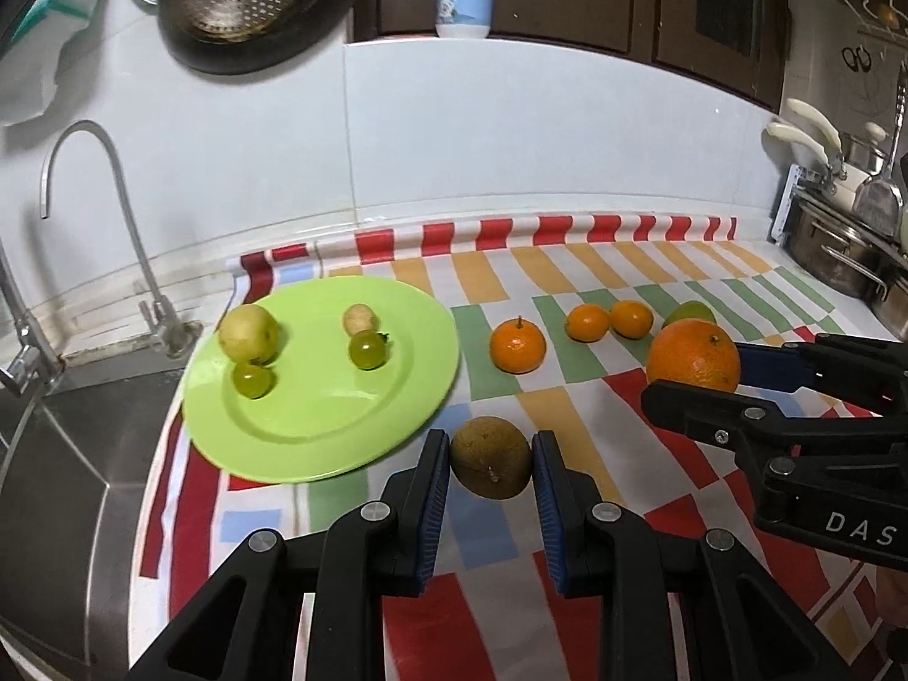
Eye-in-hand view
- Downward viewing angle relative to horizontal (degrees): 39
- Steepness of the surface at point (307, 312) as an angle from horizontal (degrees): 18
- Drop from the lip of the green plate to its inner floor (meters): 0.015
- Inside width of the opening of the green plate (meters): 0.196
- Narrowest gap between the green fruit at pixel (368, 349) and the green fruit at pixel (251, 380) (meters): 0.061
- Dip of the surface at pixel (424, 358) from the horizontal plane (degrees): 18
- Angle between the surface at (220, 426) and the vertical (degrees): 71
